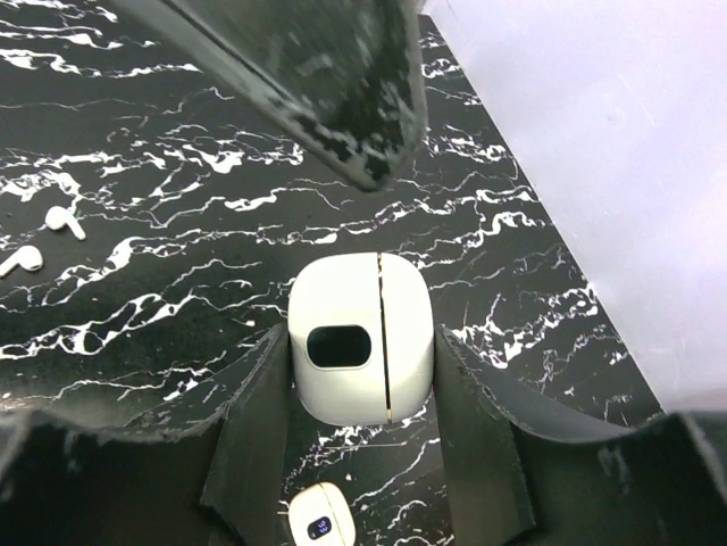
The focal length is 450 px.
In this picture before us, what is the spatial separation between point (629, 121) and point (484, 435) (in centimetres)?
55.0

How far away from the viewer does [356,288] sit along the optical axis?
0.13 m

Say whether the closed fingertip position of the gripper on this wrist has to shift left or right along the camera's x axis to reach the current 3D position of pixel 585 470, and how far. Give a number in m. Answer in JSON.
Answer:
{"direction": "right", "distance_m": 0.025}

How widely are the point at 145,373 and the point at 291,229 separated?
189mm

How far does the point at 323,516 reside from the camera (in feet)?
1.08

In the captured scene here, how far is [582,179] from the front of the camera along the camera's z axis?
570 millimetres

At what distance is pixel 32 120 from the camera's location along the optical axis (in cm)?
39.1

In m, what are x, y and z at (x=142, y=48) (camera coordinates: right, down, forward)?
(-0.241, -0.245, 0.470)

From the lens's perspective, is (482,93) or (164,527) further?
(482,93)

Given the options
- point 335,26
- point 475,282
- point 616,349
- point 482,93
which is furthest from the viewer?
point 482,93

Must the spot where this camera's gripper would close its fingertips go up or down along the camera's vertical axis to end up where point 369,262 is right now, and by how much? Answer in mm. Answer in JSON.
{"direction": "up", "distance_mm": 24}

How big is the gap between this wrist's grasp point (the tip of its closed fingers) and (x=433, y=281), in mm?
353

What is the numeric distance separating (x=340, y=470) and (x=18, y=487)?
0.37 metres

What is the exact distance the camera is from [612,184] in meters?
0.54

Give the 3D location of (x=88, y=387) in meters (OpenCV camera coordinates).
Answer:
(-0.207, 0.081, 0.325)

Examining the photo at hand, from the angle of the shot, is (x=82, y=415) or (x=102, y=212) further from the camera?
(x=102, y=212)

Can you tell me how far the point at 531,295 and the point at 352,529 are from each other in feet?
1.12

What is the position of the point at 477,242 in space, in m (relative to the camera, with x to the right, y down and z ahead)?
(0.134, -0.043, 0.546)

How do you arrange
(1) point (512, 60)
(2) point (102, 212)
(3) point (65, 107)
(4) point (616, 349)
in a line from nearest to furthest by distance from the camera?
(2) point (102, 212) → (3) point (65, 107) → (4) point (616, 349) → (1) point (512, 60)

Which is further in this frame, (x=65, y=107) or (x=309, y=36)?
(x=65, y=107)

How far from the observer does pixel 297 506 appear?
0.33 metres

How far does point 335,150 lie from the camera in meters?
0.06

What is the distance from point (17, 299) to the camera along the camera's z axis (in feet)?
1.08

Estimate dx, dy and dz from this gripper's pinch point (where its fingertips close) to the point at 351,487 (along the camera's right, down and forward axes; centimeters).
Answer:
(-1.2, 15.5, 22.0)

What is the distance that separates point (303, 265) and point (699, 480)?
1.367ft

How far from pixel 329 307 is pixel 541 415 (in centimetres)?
7.1

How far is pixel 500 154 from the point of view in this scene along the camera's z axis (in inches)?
25.12
